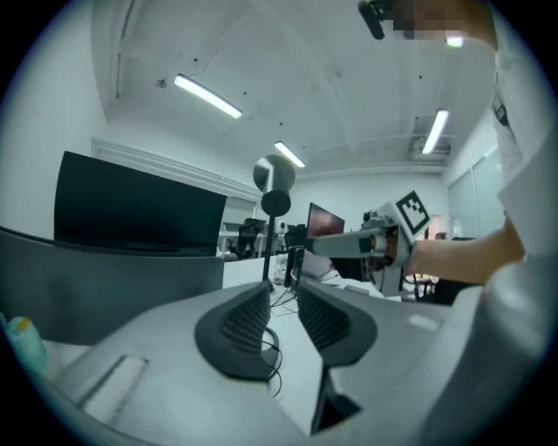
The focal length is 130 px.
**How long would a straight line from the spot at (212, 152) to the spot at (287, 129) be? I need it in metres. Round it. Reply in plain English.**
Around 2.0 meters, point to point.

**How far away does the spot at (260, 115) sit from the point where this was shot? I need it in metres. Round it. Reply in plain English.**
Roughly 2.4 meters.

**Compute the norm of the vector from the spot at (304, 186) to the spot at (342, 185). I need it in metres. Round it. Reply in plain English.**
Roughly 1.3 meters.

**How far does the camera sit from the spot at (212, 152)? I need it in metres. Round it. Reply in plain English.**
I'd estimate 3.0 meters.

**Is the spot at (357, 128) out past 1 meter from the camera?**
yes

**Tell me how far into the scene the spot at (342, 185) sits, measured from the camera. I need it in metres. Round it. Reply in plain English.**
Its depth is about 3.8 meters.

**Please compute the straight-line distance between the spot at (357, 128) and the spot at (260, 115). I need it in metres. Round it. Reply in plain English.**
Somewhere around 2.2 meters.

